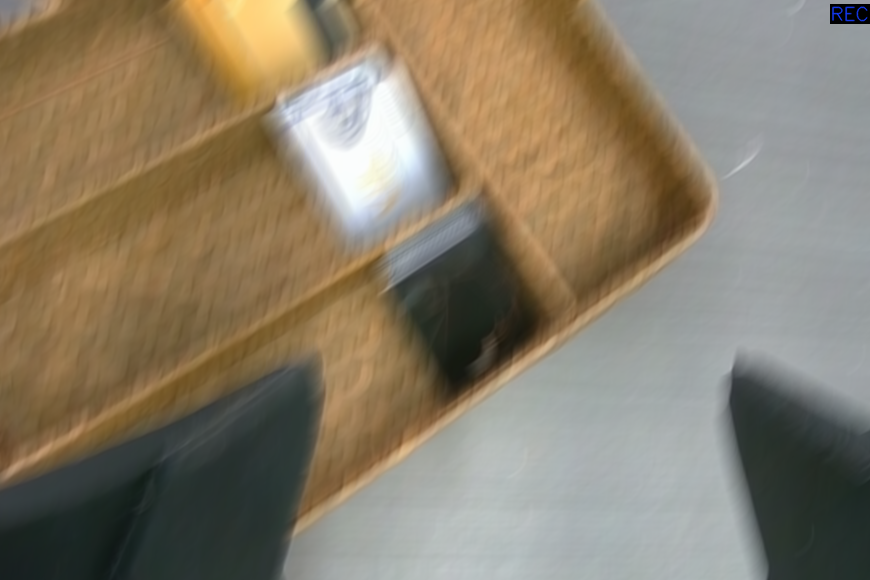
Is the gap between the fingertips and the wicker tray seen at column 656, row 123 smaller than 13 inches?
yes
